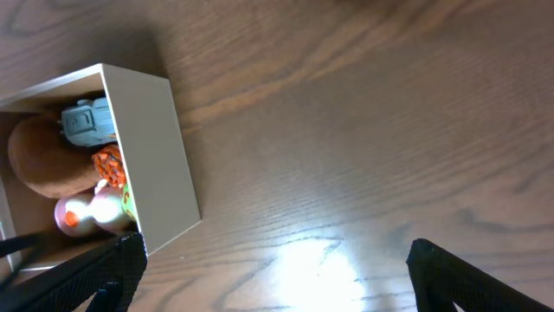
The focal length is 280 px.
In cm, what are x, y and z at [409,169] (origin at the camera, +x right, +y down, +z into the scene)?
(14.2, 1.5, 29.3)

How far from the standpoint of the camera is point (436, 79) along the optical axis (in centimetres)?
27.8

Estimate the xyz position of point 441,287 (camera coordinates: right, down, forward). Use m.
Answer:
(0.047, 0.037, 0.078)

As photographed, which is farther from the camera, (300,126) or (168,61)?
(168,61)

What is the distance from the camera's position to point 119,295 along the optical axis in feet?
0.273

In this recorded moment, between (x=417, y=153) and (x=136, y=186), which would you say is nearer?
(x=136, y=186)

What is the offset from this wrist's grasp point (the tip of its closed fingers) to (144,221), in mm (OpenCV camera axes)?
(-123, 28, 171)

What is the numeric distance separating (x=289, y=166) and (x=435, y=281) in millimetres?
247

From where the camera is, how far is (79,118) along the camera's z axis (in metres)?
0.304

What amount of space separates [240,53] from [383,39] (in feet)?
0.516

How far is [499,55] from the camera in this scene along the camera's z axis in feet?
0.863

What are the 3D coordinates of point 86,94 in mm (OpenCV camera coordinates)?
(-216, -69, 319)

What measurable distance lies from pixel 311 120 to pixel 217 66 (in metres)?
0.129

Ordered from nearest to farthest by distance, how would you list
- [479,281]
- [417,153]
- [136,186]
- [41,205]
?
[479,281], [136,186], [417,153], [41,205]

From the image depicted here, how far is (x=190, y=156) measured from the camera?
0.355 meters

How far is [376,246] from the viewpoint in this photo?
1.012ft

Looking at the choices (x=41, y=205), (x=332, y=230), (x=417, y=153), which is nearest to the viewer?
(x=417, y=153)

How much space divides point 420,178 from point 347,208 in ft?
0.268

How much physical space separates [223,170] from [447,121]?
0.250m

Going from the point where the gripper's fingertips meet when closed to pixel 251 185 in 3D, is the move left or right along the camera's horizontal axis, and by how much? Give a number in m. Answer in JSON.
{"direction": "left", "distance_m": 0.027}

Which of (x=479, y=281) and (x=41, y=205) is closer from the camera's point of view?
(x=479, y=281)

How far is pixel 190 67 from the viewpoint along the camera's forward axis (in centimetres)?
34.4

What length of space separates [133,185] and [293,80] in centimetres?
19.7

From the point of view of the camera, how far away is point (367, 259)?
313 mm

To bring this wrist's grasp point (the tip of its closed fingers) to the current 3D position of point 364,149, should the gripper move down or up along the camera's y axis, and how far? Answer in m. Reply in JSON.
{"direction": "up", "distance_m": 0.041}

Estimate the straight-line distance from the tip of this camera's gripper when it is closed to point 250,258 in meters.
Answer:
0.272

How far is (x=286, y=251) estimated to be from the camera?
336 millimetres
